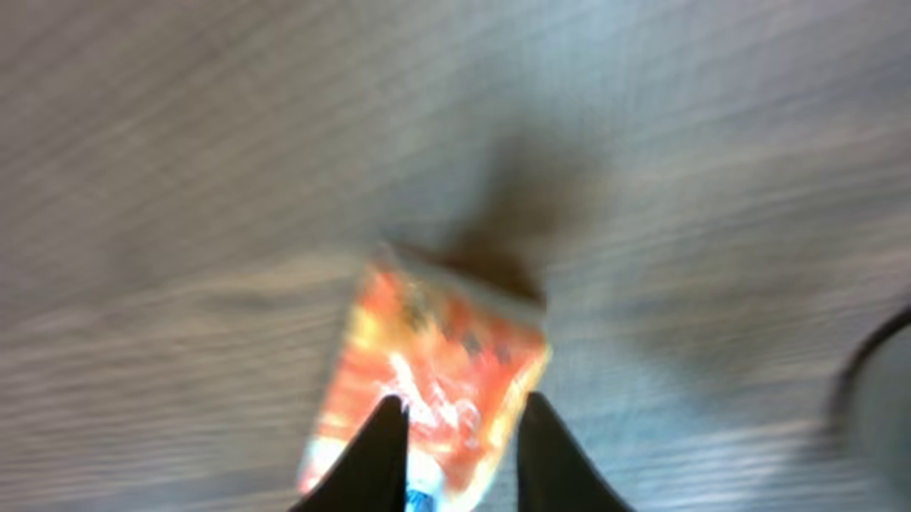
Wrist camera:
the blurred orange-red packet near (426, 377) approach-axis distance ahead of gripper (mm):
29
